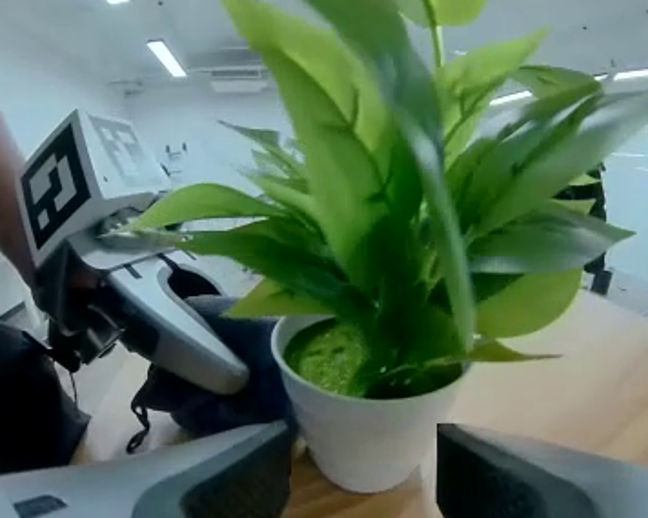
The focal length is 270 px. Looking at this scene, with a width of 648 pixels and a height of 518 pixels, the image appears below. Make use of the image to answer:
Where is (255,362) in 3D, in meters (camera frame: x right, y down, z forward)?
(-0.044, 0.065, 0.166)

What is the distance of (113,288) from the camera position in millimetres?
141

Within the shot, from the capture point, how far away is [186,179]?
495.8 centimetres

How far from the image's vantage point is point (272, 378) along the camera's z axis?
0.158 m

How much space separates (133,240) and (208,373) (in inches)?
4.15

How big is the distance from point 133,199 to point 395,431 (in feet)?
0.688

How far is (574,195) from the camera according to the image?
123.0 cm

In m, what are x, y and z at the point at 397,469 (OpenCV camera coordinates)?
(0.041, 0.124, 0.130)

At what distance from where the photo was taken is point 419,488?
13.5cm

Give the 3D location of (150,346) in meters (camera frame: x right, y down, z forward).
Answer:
(-0.104, 0.049, 0.145)

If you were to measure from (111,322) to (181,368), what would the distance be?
0.051 metres

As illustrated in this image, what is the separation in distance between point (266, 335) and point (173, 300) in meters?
0.063

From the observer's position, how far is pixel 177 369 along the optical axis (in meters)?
0.149

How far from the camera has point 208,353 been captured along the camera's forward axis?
14.8 centimetres

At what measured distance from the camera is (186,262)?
0.688 feet

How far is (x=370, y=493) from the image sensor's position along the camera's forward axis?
0.136 meters
